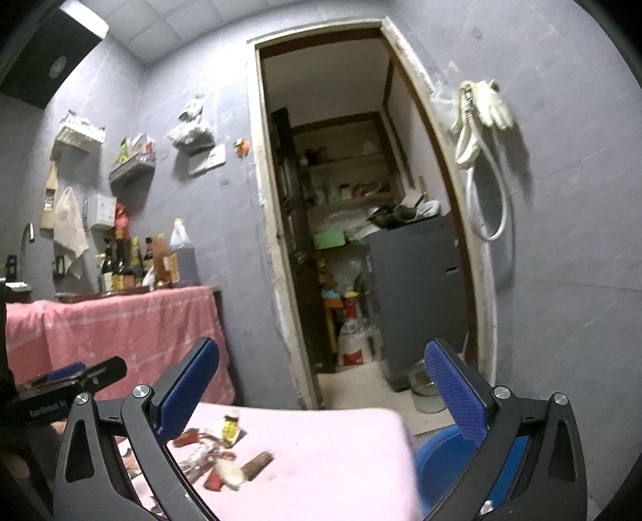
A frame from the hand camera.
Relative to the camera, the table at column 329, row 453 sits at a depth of 26.2 cm.
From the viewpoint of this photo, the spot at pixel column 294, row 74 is 135.6 cm away.
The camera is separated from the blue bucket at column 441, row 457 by 28.5 cm.
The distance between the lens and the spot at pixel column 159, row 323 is 49.6 cm.
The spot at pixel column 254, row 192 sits 83.8 cm from the camera.
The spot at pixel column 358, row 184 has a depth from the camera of 210.0 cm.
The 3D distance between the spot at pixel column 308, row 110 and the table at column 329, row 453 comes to 228.7 cm.
